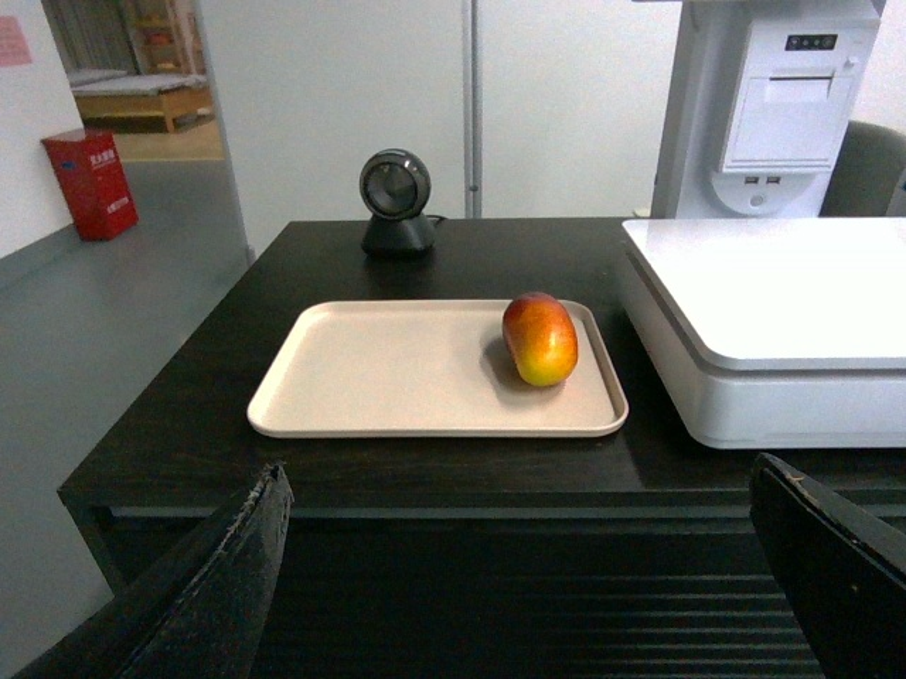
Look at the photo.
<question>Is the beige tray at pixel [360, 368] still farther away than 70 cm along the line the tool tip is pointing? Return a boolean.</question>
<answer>False</answer>
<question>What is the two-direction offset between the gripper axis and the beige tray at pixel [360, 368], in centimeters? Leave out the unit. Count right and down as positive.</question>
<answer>(-10.4, 20.9)</answer>
